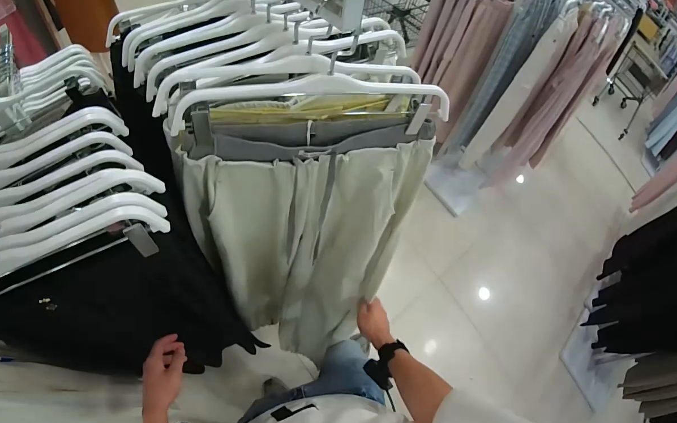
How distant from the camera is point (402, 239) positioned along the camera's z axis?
1717 mm

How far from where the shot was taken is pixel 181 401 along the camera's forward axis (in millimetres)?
1083

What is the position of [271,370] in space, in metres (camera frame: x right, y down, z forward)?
(-0.268, 0.696, 1.391)

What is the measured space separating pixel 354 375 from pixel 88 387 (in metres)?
0.577

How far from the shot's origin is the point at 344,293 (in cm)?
73.7

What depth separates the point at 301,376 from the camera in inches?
57.35

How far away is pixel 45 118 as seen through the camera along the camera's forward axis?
1.283ft

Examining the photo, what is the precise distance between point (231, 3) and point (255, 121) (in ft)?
0.685

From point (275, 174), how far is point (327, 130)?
10.1 centimetres

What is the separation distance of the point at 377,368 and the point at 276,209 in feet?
1.155

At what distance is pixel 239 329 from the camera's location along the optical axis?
893 mm

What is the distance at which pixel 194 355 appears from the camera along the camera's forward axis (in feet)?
2.812

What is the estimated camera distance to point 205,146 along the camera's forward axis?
0.395 m

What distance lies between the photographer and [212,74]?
14.40 inches

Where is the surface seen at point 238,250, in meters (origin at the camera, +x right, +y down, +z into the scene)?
(-0.177, 0.070, 0.603)

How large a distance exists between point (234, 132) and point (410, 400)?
48.2 cm

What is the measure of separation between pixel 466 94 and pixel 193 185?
136.7 cm

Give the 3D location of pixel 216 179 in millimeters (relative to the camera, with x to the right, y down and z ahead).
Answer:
(-161, -43, 443)
